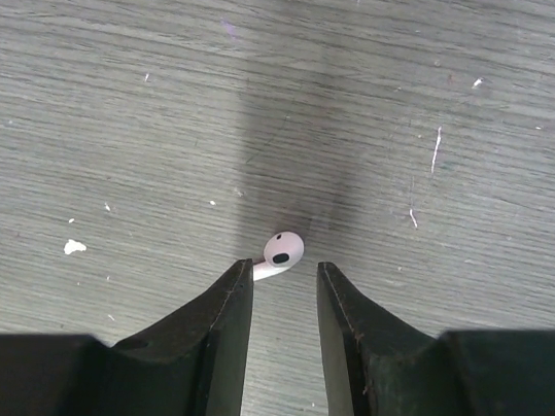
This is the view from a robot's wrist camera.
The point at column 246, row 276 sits 13 centimeters from the camera.
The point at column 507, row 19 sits 12 centimeters from the camera.
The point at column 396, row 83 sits 14 centimeters from the camera.
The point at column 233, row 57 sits 14 centimeters from the camera.
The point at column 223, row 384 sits 8 centimeters from the camera.
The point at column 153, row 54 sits 14 centimeters from the camera.
